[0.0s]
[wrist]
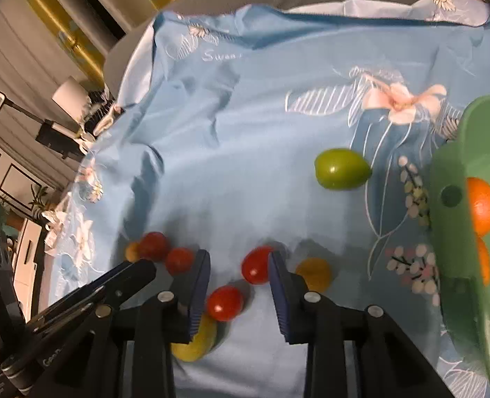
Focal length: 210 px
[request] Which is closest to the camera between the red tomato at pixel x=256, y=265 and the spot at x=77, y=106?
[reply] the red tomato at pixel x=256, y=265
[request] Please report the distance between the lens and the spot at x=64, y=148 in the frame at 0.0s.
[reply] ~950 millimeters
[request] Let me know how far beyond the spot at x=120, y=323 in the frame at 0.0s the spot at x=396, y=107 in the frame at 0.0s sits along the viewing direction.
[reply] ~86 millimeters
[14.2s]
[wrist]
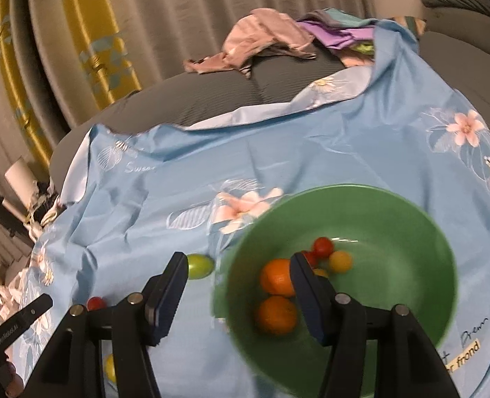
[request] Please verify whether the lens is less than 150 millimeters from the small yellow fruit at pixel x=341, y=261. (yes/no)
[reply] no
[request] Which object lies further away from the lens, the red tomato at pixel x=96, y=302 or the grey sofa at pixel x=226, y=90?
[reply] the grey sofa
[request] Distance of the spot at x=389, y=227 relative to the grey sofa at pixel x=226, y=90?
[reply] ~502 millimeters
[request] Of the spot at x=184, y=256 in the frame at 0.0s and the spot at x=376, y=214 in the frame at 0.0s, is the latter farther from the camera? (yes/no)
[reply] no
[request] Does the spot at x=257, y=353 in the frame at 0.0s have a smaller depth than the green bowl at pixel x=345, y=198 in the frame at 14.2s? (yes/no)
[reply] yes
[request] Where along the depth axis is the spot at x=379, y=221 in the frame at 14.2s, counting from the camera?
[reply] ~204 millimeters
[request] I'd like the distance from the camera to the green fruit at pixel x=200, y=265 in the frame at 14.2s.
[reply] ~251 millimeters
